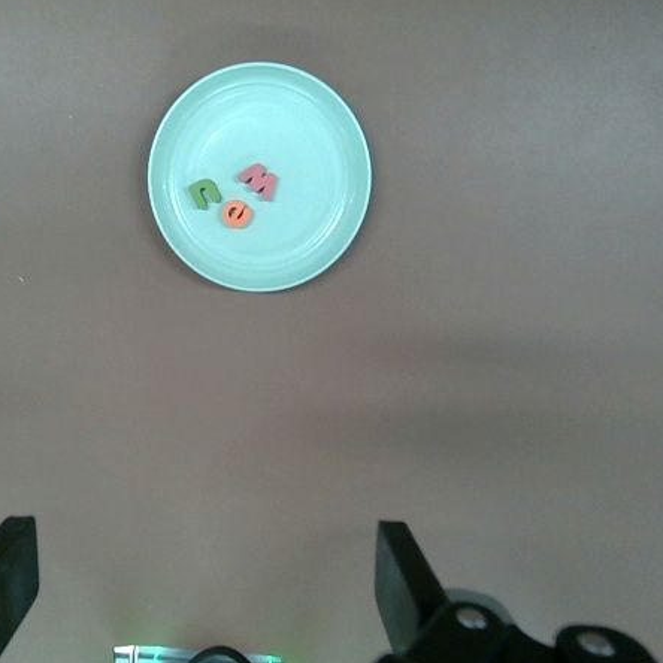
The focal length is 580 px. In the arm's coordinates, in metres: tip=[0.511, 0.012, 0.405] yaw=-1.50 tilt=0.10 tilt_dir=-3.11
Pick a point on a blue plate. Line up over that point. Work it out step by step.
Blue plate: pixel (271, 115)
Going straight down, the gripper lands at: (236, 295)
Offset right in the picture: about 0.034 m
Offset up in the picture: about 0.164 m
Picture right, in the arm's axes = (cos(yaw), sin(yaw)) = (cos(-1.50), sin(-1.50)) = (0.071, -0.997)
Picture up, in the arm's axes = (-sin(yaw), cos(yaw)) = (0.997, 0.071)
Move = offset right * picture right + offset up * picture up = 0.034 * (0.071, -0.997) + 0.164 * (0.997, 0.071) = (0.166, -0.022) m
Goal = tip + move = (0.511, 0.012) + (0.166, -0.022) = (0.677, -0.010) m
Distance to move = sqrt(0.166^2 + (-0.022)^2) = 0.167 m
Lined up already (within 0.02 m)? 0.167 >= 0.02, so no
